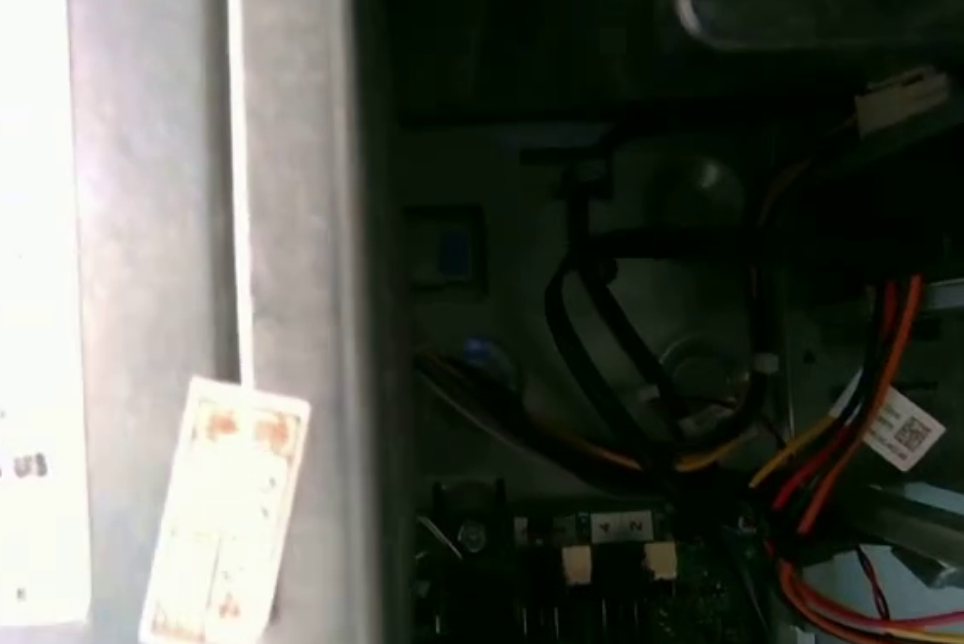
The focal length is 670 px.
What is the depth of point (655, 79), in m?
0.165
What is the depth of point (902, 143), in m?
0.148
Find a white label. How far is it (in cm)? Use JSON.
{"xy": [241, 435], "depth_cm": 3.8}
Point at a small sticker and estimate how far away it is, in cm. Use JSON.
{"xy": [630, 525], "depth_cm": 17.7}
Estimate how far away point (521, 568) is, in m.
0.176
